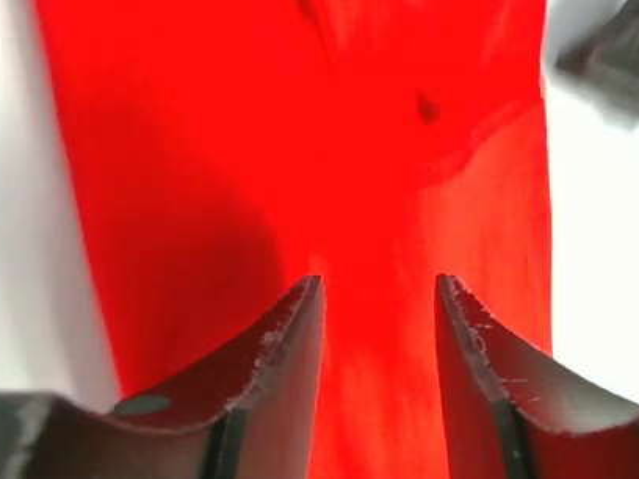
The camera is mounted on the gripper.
The range from the camera to the spot at pixel (370, 243) is 21.4cm.
The range from the camera to the spot at pixel (616, 268) is 46.7cm.
The range from the camera to the spot at pixel (483, 243) is 26.5cm.
The range from the camera to the spot at pixel (415, 196) is 22.5cm.
The range from the camera to the spot at pixel (343, 7) is 17.9cm.
The range from the camera to the spot at pixel (373, 290) is 21.9cm.
